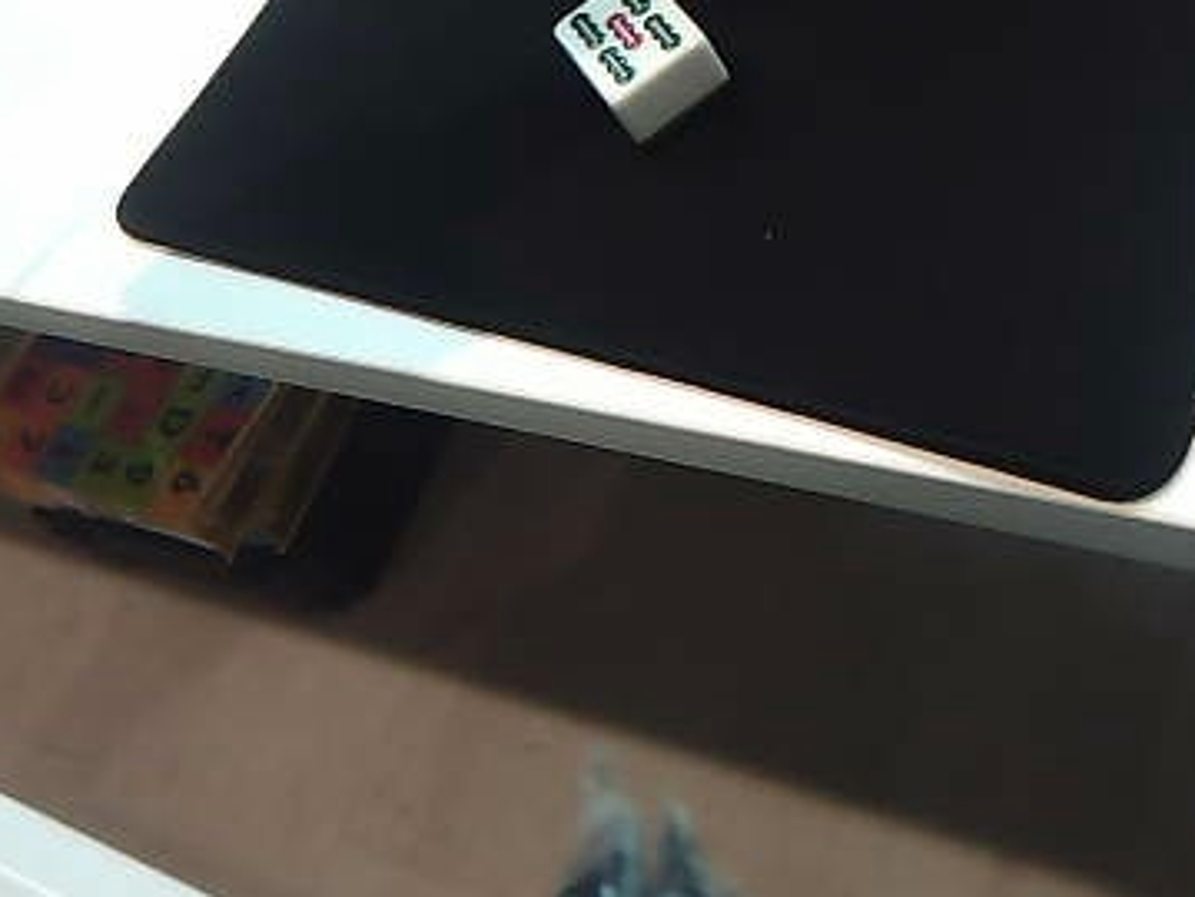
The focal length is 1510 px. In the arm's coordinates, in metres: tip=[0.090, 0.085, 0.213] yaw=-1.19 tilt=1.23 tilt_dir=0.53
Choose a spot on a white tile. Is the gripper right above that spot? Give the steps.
White tile: pixel (635, 41)
Where the gripper would land: below the image
Gap right in the image ~ -0.108 m
Gap up in the image ~ 0.272 m
Image right, in the arm's axes = (cos(yaw), sin(yaw)) = (cos(-1.19), sin(-1.19)) = (0.372, -0.928)
Image up, in the arm's axes = (-sin(yaw), cos(yaw)) = (0.928, 0.372)
Move = gap right * image right + gap up * image up = -0.108 * (0.372, -0.928) + 0.272 * (0.928, 0.372) = (0.212, 0.201) m
Goal = tip + move = (0.090, 0.085) + (0.212, 0.201) = (0.302, 0.286) m
Distance to move = sqrt(0.212**2 + 0.201**2) = 0.292 m
Lined up (within 0.02 m)? 0.292 >= 0.02, so no
